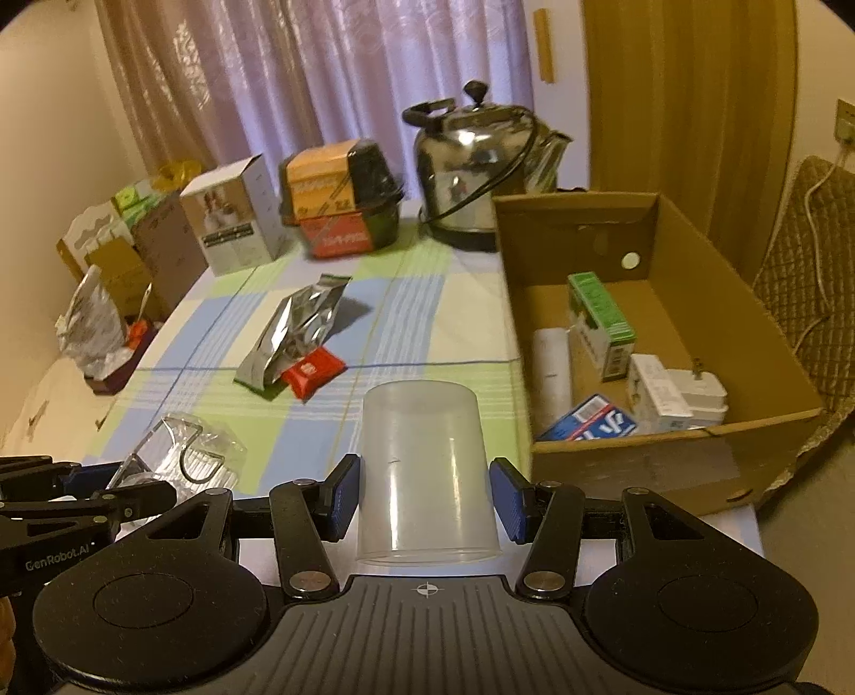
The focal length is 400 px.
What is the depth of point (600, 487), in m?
0.217
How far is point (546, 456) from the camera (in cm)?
19.6
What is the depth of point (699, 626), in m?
0.037
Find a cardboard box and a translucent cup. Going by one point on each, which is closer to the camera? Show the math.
Cardboard box: pixel (631, 465), depth ~ 19.8 cm
Translucent cup: pixel (425, 471), depth ~ 12.9 cm
Depths: 12.9 < 19.8
Answer: translucent cup
